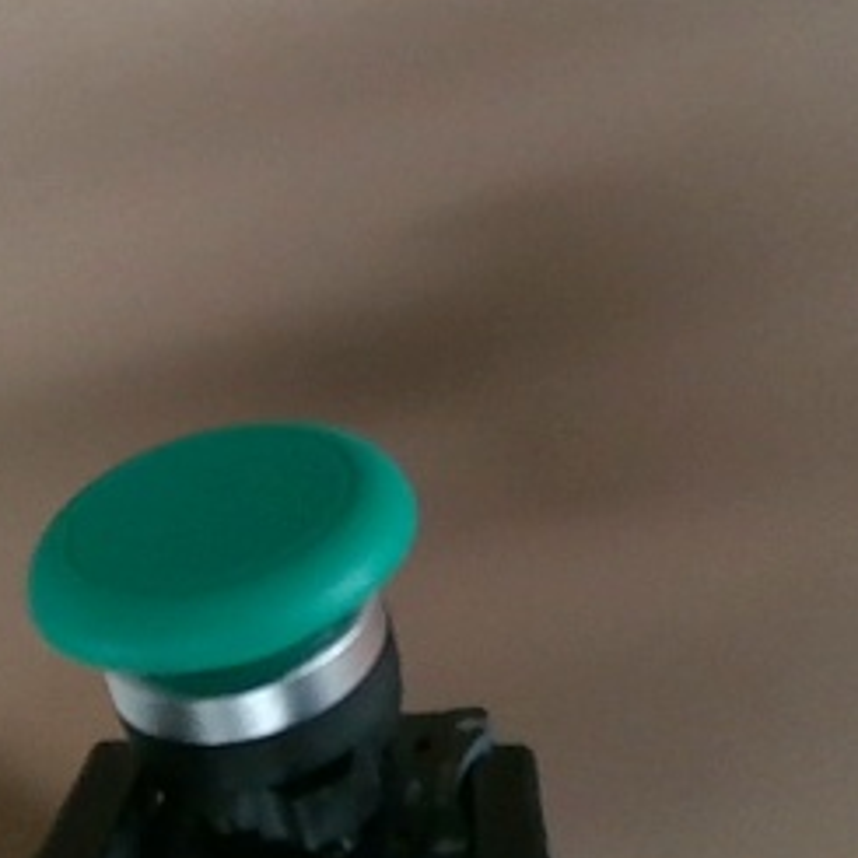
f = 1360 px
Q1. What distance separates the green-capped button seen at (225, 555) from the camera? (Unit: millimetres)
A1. 129 mm

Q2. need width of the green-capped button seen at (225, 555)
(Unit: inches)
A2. 1.5 in

